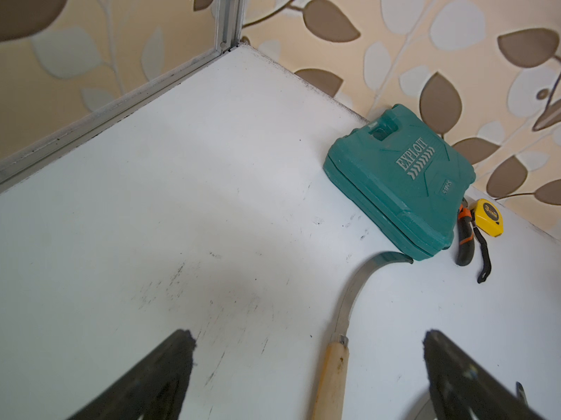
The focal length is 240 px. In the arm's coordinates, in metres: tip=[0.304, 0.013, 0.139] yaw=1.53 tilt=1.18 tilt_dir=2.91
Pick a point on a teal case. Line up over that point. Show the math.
Teal case: at (397, 169)
Going straight down, the gripper lands at: (243, 374)
Error right in the image ≈ 0.161 m
Error up in the image ≈ 0.223 m
Image right, in the arm's axes = (cos(yaw), sin(yaw)) = (cos(1.53), sin(1.53)) = (0.041, 0.999)
Image up, in the arm's axes = (-sin(yaw), cos(yaw)) = (-0.999, 0.041)
Move = error right × image right + error up × image up = 0.161 × (0.041, 0.999) + 0.223 × (-0.999, 0.041) = (-0.216, 0.170) m
Target = tip + move = (0.304, 0.013) + (-0.216, 0.170) = (0.088, 0.183) m
Distance to move = √((-0.216)² + 0.170²) = 0.275 m
Lined up before moving (within 0.02 m)? 0.275 ≥ 0.02, so no
